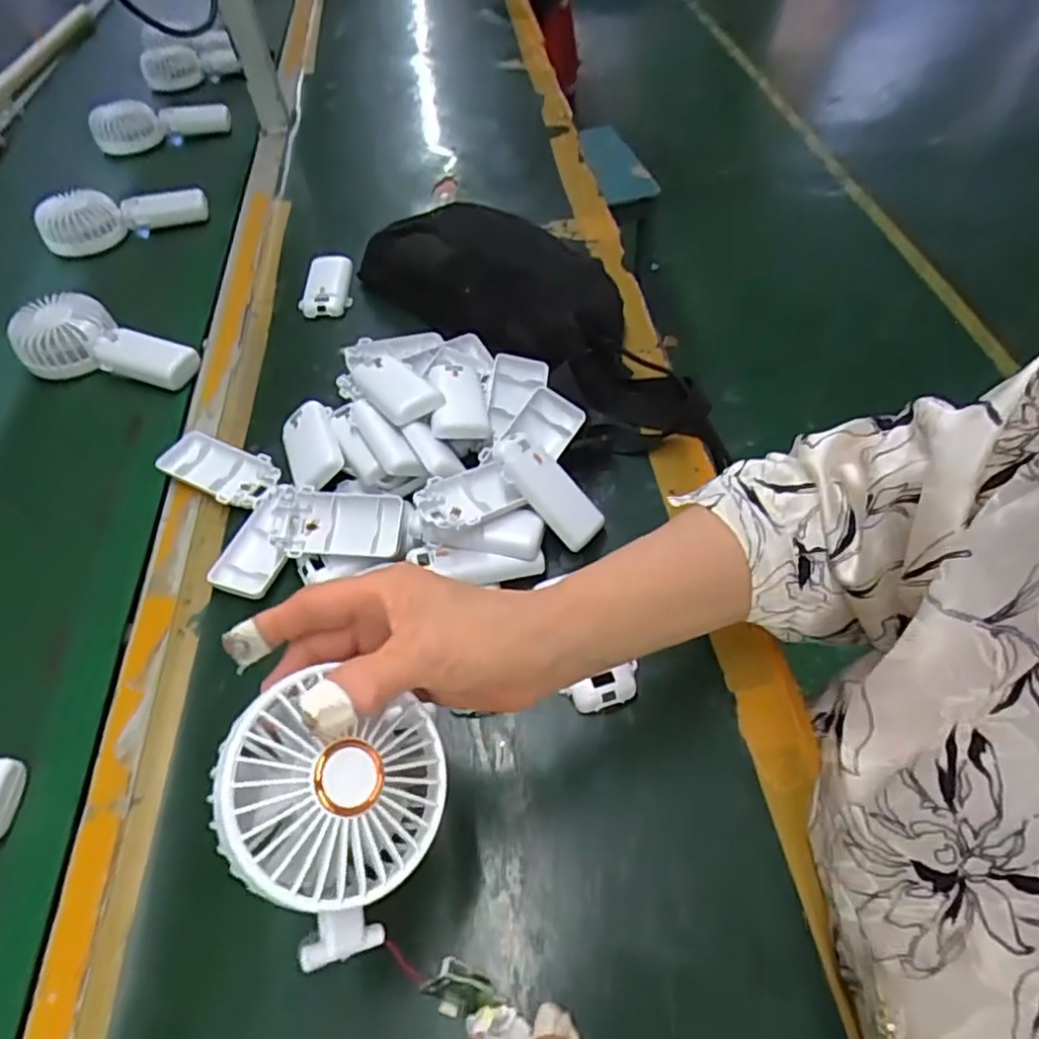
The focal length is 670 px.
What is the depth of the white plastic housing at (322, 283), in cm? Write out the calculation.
Opposite edges: (327, 255), (327, 318)
Actual size ≈ 6.6 cm
Apparent size = 318 - 255 = 63 px
Depth = focal length * actual size / apparent size = 670 * 6.6 / 63 = 70.2 cm
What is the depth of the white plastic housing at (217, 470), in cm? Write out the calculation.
Opposite edges: (167, 450), (274, 486)
Actual size ≈ 9.1 cm
Apparent size = sqrt((274 - 167)^2 + (486 - 450)^2) = 113 px
Depth = focal length * actual size / apparent size = 670 * 9.1 / 113 = 54.0 cm
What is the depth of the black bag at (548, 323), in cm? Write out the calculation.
Opposite edges: (367, 244), (731, 462)
Actual size ≈ 38.5 cm
Apparent size = sqrt((731 - 367)^2 + (462 - 244)^2) = 424 px
Depth = focal length * actual size / apparent size = 670 * 38.5 / 424 = 60.8 cm
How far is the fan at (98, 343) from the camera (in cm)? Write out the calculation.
Opposite edges: (7, 335), (196, 351)
Actual size ≈ 18.4 cm
Apparent size = sqrt((196 - 7)^2 + (351 - 335)^2) = 190 px
Depth = focal length * actual size / apparent size = 670 * 18.4 / 190 = 64.9 cm
